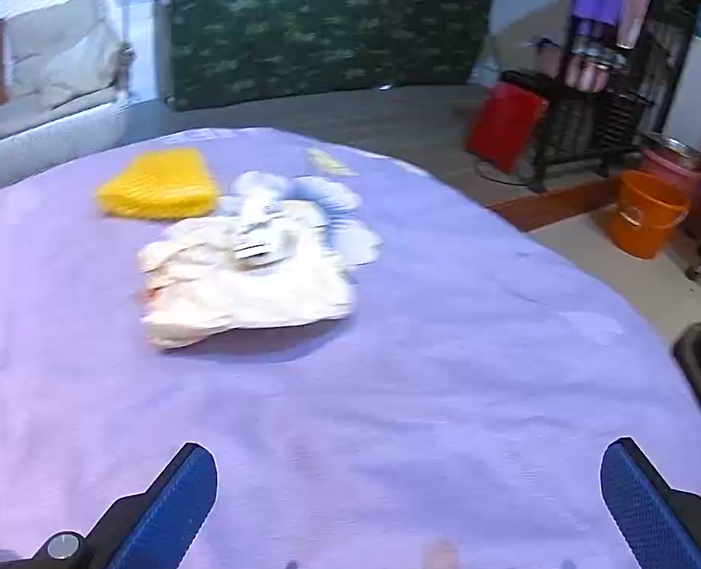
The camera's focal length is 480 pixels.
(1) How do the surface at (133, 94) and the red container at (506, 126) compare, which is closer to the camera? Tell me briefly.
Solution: The closer one is the red container at (506, 126).
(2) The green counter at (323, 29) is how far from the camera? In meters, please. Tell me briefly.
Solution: The depth is 2.18 m.
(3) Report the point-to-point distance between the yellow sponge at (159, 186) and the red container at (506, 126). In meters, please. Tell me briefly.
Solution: Looks like 1.59 m.
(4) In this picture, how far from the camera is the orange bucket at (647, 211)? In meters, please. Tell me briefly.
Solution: Somewhere near 1.47 m.
